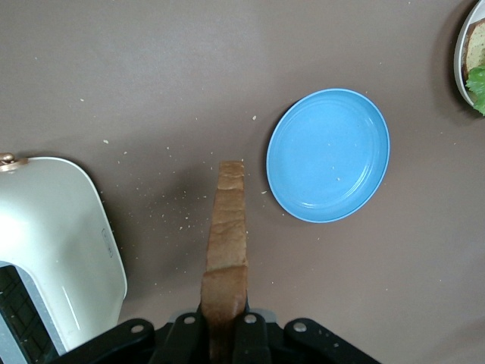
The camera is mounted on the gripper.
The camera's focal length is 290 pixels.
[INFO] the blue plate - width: 199 millimetres
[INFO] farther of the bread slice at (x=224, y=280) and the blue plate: the blue plate
